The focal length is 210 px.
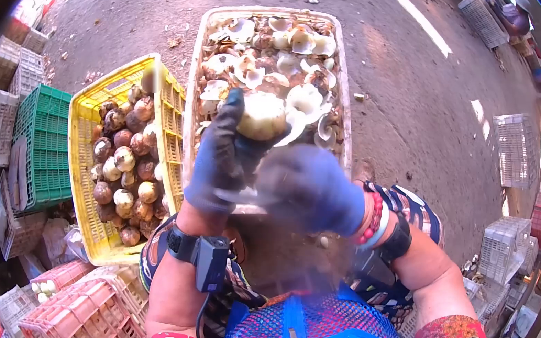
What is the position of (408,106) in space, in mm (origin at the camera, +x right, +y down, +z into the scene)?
(601, -297, 763)

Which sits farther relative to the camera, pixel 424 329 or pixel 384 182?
pixel 384 182

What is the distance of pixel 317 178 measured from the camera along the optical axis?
202 mm

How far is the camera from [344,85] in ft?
1.448

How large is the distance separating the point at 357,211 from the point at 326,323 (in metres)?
0.145

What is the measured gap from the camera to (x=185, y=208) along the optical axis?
0.234 meters

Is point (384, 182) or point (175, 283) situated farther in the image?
point (384, 182)

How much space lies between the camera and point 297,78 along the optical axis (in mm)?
458

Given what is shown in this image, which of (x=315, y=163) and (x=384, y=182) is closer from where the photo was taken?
(x=315, y=163)

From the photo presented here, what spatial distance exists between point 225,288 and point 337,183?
0.859 ft

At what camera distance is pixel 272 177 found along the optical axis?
19.0cm

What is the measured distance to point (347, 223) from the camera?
0.221 meters

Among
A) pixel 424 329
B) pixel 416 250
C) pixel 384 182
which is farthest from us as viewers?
pixel 384 182

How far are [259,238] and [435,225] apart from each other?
54.0cm

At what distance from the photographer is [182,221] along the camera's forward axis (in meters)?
0.232

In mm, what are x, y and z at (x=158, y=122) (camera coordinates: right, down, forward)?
(-256, -112, 430)

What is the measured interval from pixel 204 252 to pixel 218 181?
0.078 metres

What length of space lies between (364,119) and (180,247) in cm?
74.8

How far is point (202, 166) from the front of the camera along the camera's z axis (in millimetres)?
224

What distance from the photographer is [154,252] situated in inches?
10.52

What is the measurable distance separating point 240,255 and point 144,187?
341mm

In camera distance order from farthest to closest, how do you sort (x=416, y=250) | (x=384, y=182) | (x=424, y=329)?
1. (x=384, y=182)
2. (x=416, y=250)
3. (x=424, y=329)

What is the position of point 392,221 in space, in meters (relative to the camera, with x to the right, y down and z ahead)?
(0.156, 0.064, 0.232)
